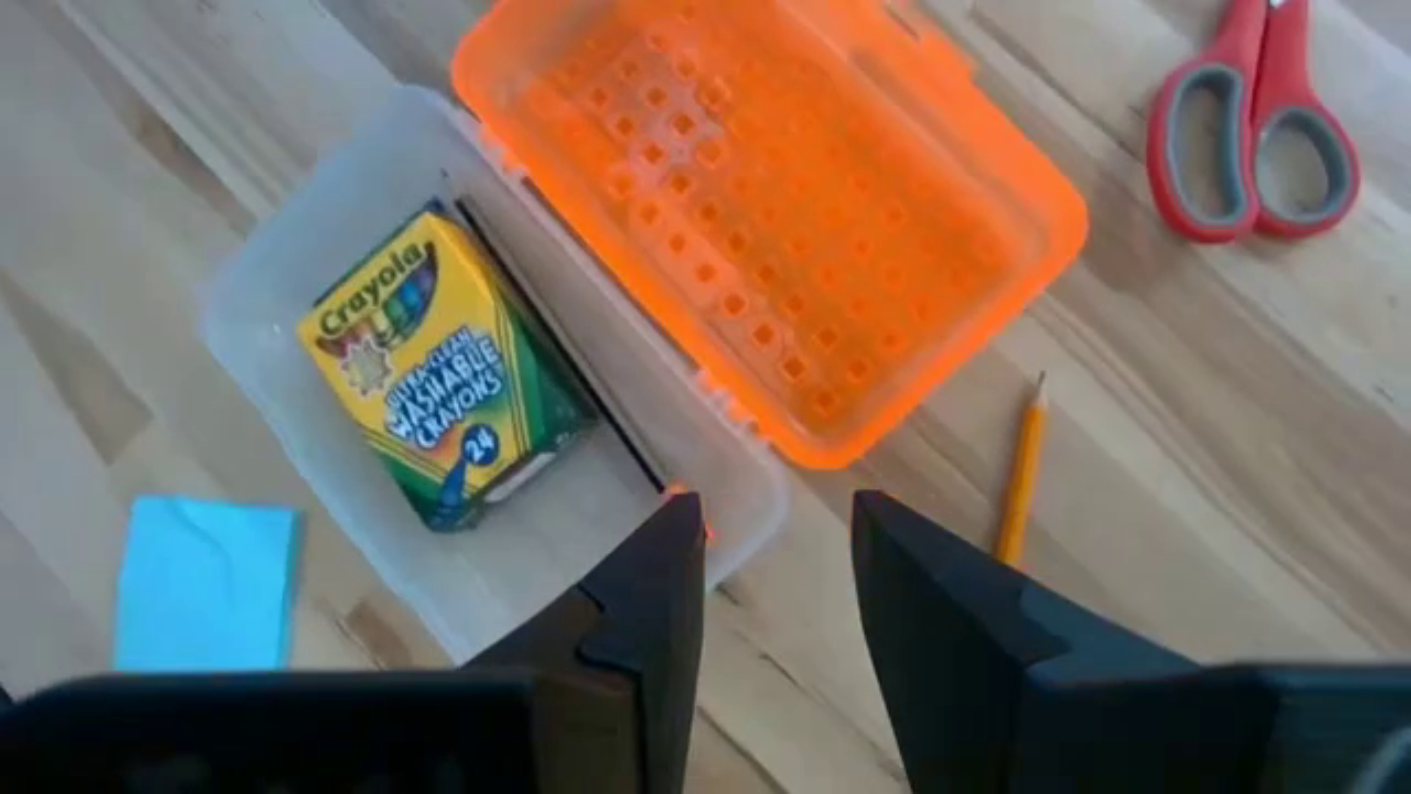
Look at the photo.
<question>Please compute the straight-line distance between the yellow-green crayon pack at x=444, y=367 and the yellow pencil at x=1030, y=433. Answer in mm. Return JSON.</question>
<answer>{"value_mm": 217}</answer>
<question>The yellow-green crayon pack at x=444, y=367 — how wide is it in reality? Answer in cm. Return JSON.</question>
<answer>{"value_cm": 10.2}</answer>
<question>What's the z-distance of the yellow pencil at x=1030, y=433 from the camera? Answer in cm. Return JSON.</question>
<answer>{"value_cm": 26.3}</answer>
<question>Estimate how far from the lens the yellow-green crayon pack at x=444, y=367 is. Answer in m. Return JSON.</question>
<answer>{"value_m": 0.260}</answer>
